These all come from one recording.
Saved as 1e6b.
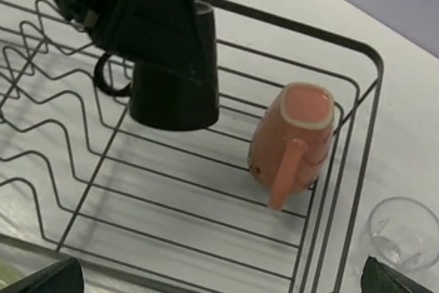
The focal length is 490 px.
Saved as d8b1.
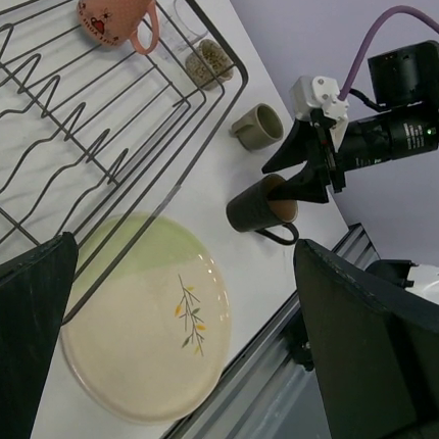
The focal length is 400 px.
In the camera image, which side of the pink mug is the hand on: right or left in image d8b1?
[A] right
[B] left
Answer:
A
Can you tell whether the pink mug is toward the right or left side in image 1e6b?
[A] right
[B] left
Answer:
A
